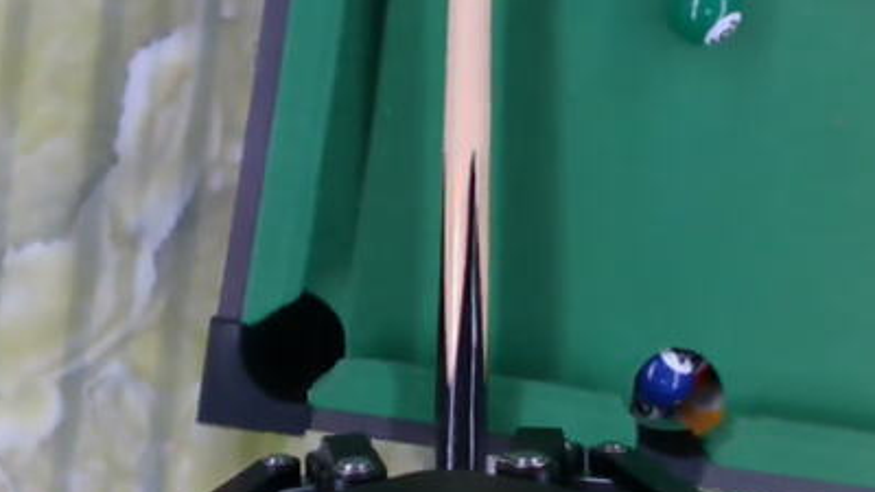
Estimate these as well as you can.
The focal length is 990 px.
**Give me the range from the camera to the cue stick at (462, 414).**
About 0.344 m.

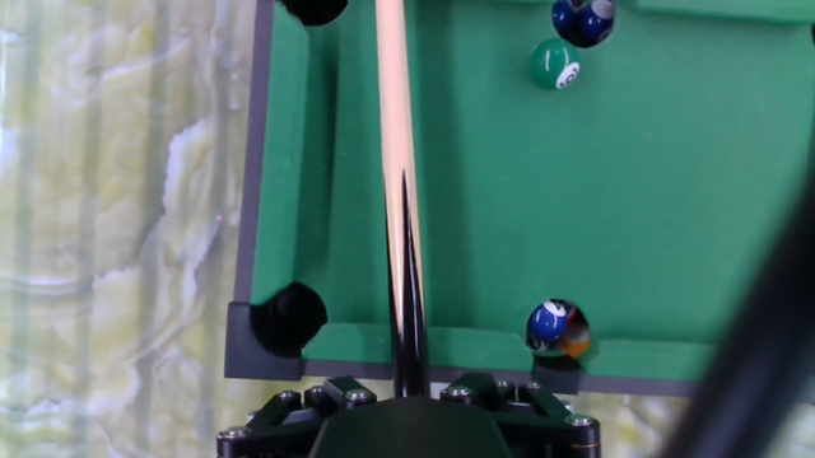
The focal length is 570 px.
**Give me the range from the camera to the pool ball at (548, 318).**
About 0.318 m.

